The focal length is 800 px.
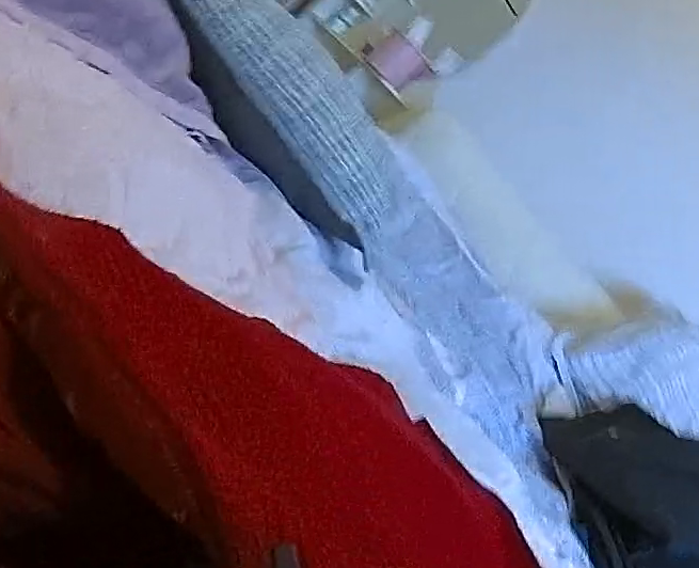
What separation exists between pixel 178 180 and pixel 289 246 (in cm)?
17.6

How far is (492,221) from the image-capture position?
5.479 ft

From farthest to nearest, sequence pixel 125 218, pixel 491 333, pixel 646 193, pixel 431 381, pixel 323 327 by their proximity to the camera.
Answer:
pixel 646 193, pixel 491 333, pixel 431 381, pixel 323 327, pixel 125 218

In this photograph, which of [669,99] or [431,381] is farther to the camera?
[669,99]

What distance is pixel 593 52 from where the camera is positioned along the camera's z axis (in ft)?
6.394

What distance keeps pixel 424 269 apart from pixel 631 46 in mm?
1099

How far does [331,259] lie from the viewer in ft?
2.702

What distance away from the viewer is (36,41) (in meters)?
0.599

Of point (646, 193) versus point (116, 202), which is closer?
point (116, 202)

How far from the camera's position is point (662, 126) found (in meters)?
1.788

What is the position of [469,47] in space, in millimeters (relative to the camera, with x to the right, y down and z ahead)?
(337, -651, 2146)

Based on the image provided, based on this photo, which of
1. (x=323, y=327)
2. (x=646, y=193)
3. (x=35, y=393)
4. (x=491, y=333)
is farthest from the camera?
(x=646, y=193)

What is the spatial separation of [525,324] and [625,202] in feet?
2.252

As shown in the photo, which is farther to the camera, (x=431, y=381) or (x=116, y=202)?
(x=431, y=381)

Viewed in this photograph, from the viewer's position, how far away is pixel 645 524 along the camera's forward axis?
35.04 inches

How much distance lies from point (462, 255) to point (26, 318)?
44.42 inches

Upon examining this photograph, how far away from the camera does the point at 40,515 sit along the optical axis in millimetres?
156

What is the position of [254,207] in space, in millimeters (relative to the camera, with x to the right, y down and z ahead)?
(-93, -76, 795)

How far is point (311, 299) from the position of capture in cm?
74.5

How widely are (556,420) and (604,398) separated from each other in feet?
0.549

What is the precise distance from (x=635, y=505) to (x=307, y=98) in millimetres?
603

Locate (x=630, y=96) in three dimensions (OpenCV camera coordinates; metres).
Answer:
(0.689, -0.464, 1.856)

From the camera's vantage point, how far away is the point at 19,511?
0.155 m
